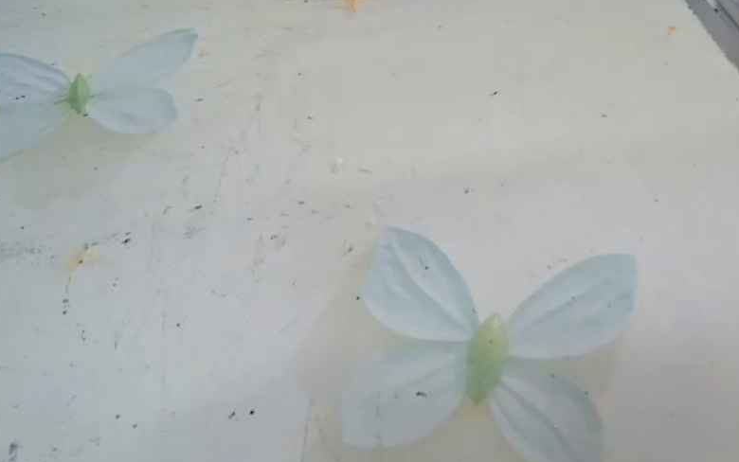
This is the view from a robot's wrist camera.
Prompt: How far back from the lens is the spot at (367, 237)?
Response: 26.7cm

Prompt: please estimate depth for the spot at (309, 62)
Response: 34.6cm

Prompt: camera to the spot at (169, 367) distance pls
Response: 24.6cm

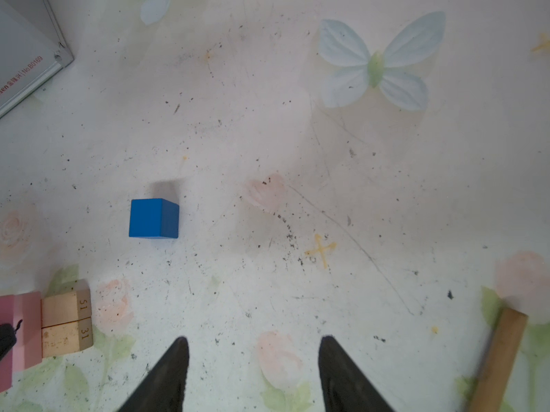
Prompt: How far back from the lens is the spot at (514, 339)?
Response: 16.5cm

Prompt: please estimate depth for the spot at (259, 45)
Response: 23.3cm

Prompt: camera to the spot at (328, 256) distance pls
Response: 19.3cm

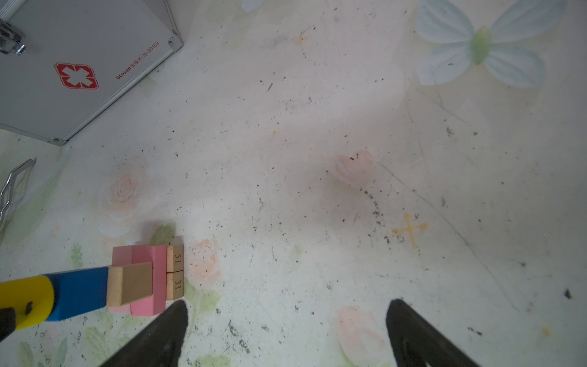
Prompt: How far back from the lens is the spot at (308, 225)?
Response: 19.0cm

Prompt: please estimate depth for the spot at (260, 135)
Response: 21.9cm

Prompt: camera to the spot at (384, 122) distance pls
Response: 18.3cm

